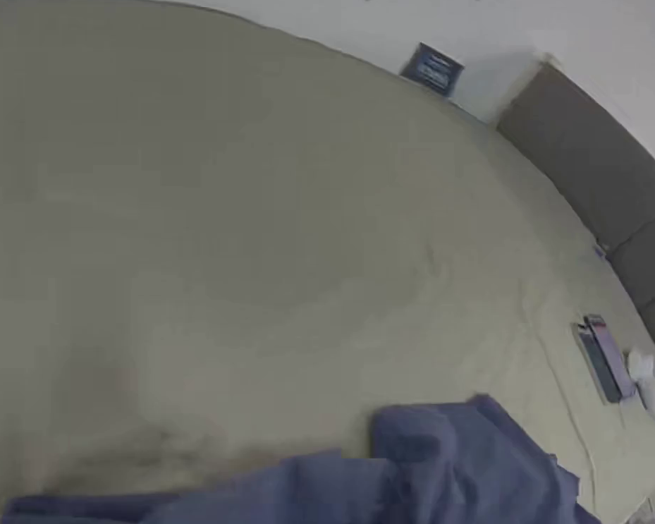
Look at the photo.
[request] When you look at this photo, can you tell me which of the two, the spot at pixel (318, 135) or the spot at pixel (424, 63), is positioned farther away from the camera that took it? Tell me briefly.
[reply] That would be the spot at pixel (424, 63).
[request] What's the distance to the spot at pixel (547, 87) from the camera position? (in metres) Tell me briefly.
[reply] 1.102 m, roughly.
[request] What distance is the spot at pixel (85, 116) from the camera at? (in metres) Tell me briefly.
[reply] It's about 0.357 m away.
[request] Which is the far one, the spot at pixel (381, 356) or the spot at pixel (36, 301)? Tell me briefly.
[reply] The spot at pixel (381, 356) is more distant.
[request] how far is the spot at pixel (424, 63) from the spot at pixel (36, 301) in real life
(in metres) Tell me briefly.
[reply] 1.237 m
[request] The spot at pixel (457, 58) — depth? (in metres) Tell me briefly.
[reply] The spot at pixel (457, 58) sits about 1.158 m away.
